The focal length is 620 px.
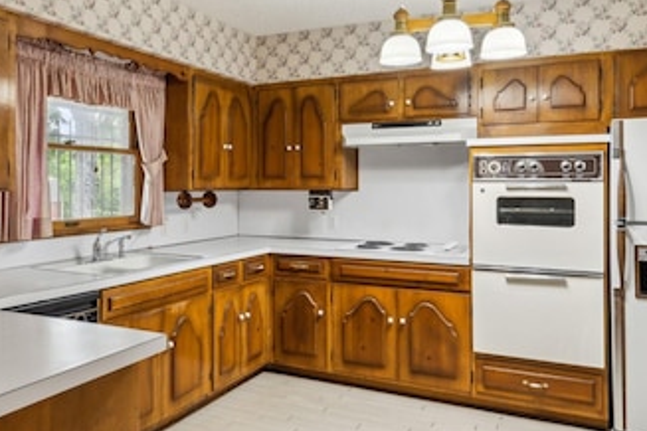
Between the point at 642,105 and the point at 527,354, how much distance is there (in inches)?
59.5

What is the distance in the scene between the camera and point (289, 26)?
4.29 m

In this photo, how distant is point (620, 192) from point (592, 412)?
3.88ft

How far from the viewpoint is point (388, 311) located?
151 inches

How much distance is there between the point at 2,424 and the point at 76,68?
238 cm

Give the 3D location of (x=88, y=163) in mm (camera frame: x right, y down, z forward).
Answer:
(-1356, -302, 3401)

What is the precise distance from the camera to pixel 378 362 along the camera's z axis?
12.8 ft

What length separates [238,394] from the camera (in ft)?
12.4

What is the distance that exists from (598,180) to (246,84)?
2375 millimetres

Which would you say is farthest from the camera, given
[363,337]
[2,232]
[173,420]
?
[363,337]

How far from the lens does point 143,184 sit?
3.73m

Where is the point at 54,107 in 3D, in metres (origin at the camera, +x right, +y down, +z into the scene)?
(-1.44, -0.57, 3.13)

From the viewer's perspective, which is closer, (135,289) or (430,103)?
(135,289)

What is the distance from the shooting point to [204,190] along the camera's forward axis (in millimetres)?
4275

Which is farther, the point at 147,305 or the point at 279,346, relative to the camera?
the point at 279,346

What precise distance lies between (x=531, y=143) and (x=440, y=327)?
117cm

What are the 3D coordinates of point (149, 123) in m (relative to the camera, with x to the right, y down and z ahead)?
(-1.08, -0.57, 3.70)

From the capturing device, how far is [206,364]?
11.4 ft

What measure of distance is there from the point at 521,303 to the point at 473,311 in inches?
10.2

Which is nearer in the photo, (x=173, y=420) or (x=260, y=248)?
(x=173, y=420)

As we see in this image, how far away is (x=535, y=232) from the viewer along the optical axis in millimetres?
3505

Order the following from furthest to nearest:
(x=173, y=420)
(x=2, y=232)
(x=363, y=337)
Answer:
1. (x=363, y=337)
2. (x=173, y=420)
3. (x=2, y=232)

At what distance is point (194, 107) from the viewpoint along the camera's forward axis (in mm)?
3848
